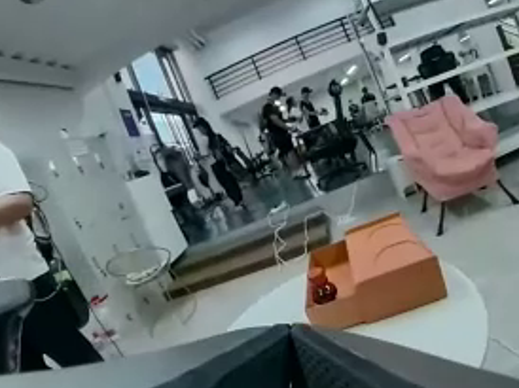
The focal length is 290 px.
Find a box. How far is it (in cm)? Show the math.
Pixel: (383, 267)
Opposite edges: (306, 296), (429, 252)
Size in pixels = √((429 - 306)² + (296 - 252)²) = 131 px
Actual size ≈ 22.3 cm
Distance from the camera = focal length · actual size / size in pixels = 290 · 22.3 / 131 = 49.4 cm
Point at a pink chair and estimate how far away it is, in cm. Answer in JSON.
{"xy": [449, 144], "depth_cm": 207.5}
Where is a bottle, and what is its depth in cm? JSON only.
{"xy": [322, 290], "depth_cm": 47.4}
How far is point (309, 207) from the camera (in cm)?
323.1
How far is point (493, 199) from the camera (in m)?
1.975
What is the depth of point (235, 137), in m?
5.760
